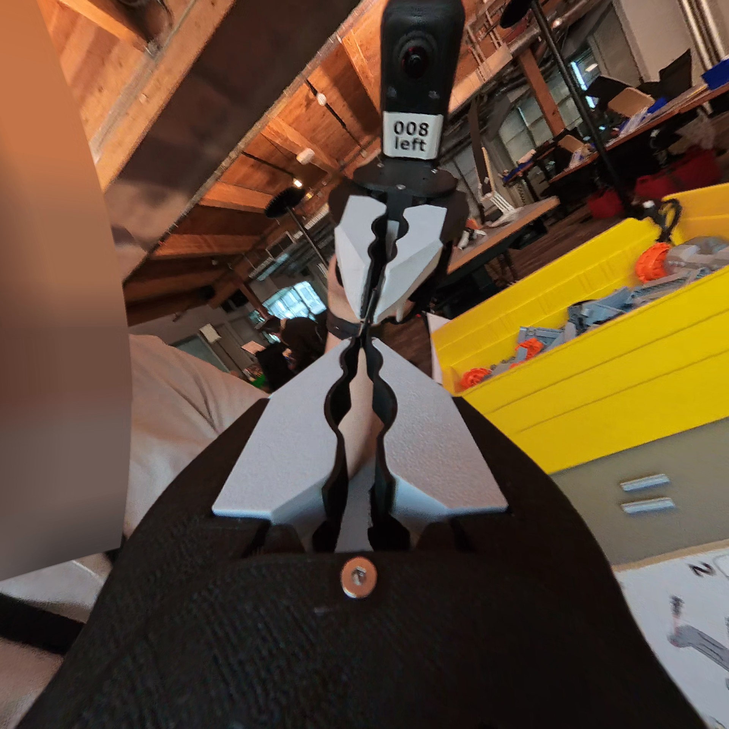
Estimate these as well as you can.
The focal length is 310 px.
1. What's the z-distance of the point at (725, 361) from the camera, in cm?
18.3 cm
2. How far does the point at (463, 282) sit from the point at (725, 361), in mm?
1612 mm
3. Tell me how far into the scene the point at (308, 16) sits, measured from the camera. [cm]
199.8 cm
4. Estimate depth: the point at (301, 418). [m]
0.087 m
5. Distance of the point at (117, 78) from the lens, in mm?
2386 mm
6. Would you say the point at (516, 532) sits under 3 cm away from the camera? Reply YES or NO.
NO
